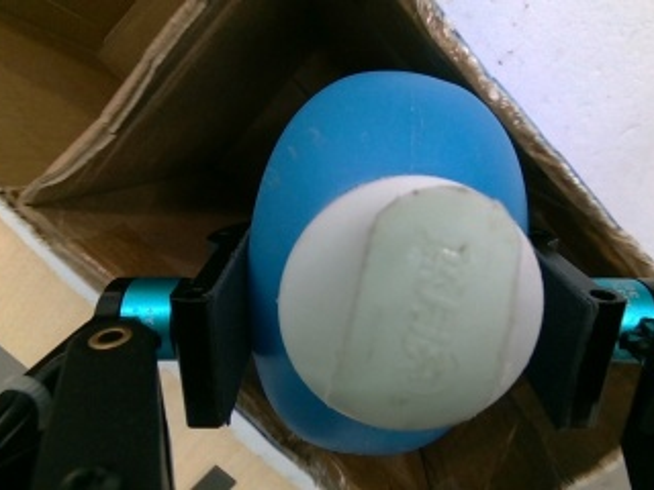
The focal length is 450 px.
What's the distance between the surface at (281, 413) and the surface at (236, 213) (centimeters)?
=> My estimate is 14.7 centimeters.
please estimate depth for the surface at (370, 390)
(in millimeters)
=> 67 millimeters or so.
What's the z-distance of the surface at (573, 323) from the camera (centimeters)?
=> Looks like 7.7 centimeters.
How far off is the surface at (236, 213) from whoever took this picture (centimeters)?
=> The camera is 22.7 centimeters from the surface at (236, 213).
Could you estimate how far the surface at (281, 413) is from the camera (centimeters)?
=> It's 9.5 centimeters away.
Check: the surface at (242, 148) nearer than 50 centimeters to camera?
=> yep
